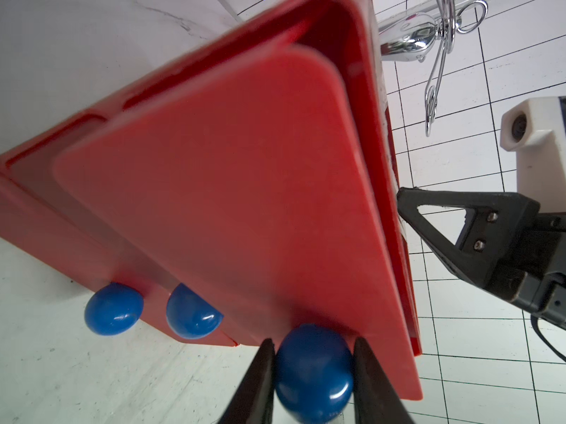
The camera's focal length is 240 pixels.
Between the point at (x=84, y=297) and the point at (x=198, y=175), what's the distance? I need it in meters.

About 0.194m.

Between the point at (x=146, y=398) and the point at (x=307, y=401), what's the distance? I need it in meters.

About 0.211m.

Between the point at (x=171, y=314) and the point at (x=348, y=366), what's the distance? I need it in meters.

About 0.090m.

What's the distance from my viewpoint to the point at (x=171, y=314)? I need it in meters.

About 0.125m.

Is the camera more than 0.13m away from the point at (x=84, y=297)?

Yes.

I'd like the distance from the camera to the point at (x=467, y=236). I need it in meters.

About 0.170m.

